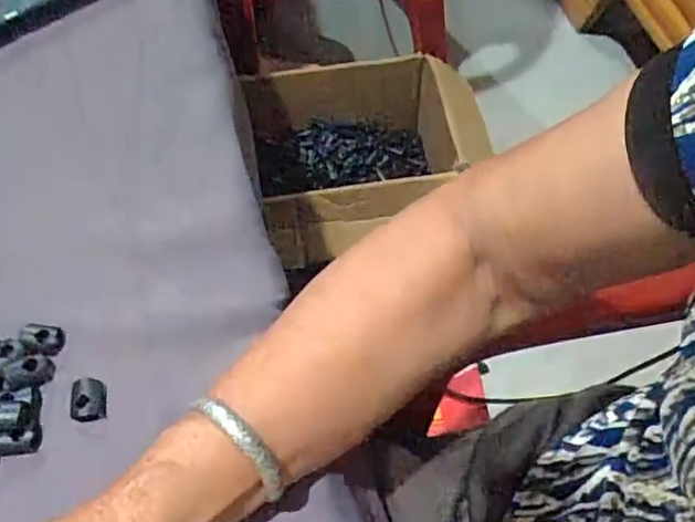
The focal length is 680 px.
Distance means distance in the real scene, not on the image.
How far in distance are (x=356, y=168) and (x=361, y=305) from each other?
652mm

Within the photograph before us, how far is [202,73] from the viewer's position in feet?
1.402

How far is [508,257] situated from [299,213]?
18.96 inches

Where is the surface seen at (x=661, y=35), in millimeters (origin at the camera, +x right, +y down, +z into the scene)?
(594, -426, 1293)

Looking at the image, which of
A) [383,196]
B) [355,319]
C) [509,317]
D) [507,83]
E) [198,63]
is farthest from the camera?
[507,83]

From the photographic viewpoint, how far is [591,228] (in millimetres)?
310

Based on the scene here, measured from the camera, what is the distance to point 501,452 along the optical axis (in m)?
0.419

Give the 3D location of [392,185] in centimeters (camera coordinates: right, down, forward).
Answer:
(5.3, -8.8, 79.7)

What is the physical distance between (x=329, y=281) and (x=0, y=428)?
171 mm

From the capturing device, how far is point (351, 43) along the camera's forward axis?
4.161 feet

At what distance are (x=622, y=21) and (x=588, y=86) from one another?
125mm

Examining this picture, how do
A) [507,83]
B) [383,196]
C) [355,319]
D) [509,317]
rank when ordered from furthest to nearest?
1. [507,83]
2. [383,196]
3. [509,317]
4. [355,319]

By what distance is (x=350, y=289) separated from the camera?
1.037 ft

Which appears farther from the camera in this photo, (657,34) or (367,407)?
(657,34)

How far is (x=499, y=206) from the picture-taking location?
1.038 feet

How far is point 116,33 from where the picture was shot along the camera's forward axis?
454 millimetres

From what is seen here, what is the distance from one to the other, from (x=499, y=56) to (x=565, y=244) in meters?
0.971

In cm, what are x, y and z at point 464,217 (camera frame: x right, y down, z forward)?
(5.5, -2.1, 32.3)

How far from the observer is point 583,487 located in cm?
33.5

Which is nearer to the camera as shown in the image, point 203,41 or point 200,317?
point 200,317

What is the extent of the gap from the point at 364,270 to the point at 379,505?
14.5 centimetres

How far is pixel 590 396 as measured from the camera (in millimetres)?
425

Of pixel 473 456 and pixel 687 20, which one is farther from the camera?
pixel 687 20
